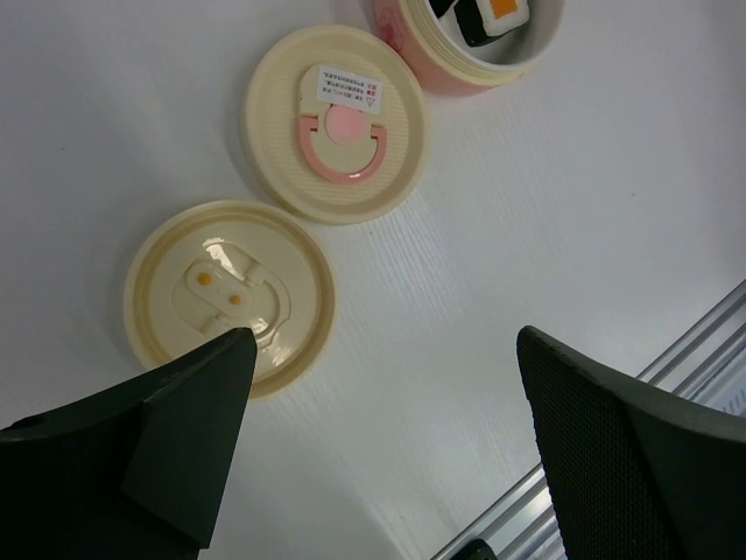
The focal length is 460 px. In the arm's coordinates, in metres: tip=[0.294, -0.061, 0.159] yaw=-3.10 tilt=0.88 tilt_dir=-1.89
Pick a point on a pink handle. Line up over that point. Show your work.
Pink handle: at (309, 123)
Going straight down, the gripper lands at: (296, 300)
Error right in the picture ≈ 0.006 m
Error up in the picture ≈ 0.103 m
Picture right, in the arm's axes = (cos(yaw), sin(yaw)) = (cos(-3.10), sin(-3.10)) = (-0.999, -0.042)
Picture up, in the arm's axes = (-sin(yaw), cos(yaw)) = (0.042, -0.999)
Move = error right × picture right + error up × picture up = 0.006 × (-0.999, -0.042) + 0.103 × (0.042, -0.999) = (-0.002, -0.103) m
Target = tip + move = (0.294, -0.061) + (-0.002, -0.103) = (0.292, -0.164) m
Distance to move = √((-0.002)² + (-0.103)²) = 0.103 m
Lined up to begin with (within 0.02 m)? 0.103 ≥ 0.02, so no
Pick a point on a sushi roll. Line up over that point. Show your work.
Sushi roll: at (485, 20)
Going straight down, the gripper lands at: (296, 300)
Error right in the picture ≈ 0.113 m
Error up in the picture ≈ 0.170 m
Picture right, in the arm's axes = (cos(yaw), sin(yaw)) = (cos(-3.10), sin(-3.10)) = (-0.999, -0.042)
Picture up, in the arm's axes = (-sin(yaw), cos(yaw)) = (0.042, -0.999)
Move = error right × picture right + error up × picture up = 0.113 × (-0.999, -0.042) + 0.170 × (0.042, -0.999) = (-0.106, -0.175) m
Target = tip + move = (0.294, -0.061) + (-0.106, -0.175) = (0.188, -0.236) m
Distance to move = √((-0.106)² + (-0.175)²) = 0.205 m
Lined up to begin with (within 0.02 m)? 0.205 ≥ 0.02, so no
